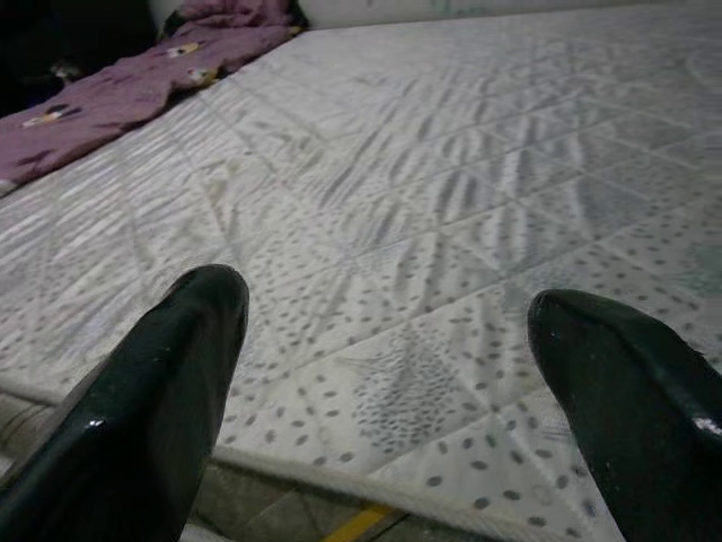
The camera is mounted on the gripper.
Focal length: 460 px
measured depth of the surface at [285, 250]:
18.4 inches
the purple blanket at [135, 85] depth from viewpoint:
41.6 inches
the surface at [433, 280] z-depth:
15.6 inches
